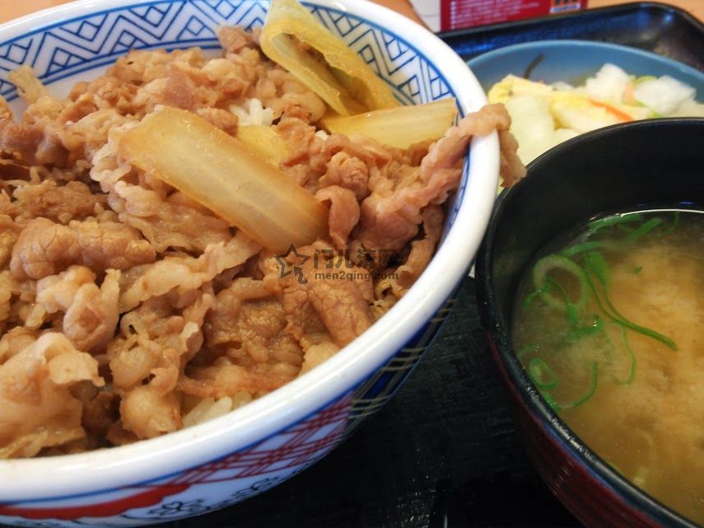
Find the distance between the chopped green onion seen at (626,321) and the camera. around 20.7 cm
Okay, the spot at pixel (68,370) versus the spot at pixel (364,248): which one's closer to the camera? the spot at pixel (68,370)
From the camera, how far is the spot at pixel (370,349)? around 14.3 cm
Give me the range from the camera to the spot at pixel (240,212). around 17.0 cm
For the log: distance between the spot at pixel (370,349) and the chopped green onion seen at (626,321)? around 8.9 cm
